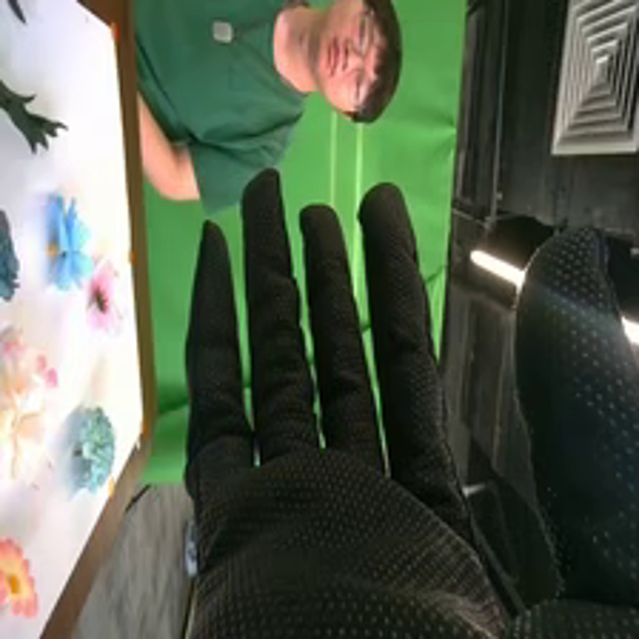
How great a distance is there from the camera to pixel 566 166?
82.00 inches

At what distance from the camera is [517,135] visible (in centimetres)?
244.3

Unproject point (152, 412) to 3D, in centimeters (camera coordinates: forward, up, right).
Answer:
(49.8, -8.3, -26.4)

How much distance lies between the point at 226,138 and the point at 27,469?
73.3cm

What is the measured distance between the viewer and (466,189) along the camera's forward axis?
303.2cm

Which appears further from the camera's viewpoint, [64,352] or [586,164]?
[586,164]

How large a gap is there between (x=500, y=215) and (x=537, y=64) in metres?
0.654

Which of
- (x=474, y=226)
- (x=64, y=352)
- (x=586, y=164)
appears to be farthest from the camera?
(x=474, y=226)

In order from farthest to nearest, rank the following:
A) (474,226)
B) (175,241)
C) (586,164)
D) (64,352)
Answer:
(474,226), (586,164), (175,241), (64,352)

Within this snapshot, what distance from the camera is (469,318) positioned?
9.575ft

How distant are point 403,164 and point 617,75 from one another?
3.785 feet

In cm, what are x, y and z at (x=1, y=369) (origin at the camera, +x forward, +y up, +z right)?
(21.3, -1.9, -21.3)

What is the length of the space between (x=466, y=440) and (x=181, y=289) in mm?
2867

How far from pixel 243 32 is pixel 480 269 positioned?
228.7 cm

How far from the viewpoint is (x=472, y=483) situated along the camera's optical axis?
3.246m

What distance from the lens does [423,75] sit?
1441 mm

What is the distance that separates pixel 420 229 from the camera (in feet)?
5.076

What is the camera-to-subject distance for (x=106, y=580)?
1.685 metres

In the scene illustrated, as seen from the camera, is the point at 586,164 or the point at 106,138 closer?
the point at 106,138

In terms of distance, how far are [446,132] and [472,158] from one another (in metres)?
1.674

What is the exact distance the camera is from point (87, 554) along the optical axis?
0.324 m

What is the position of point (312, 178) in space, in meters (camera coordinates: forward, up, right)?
(1.439, 0.349, -0.046)

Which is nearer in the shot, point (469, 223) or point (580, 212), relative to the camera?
point (580, 212)
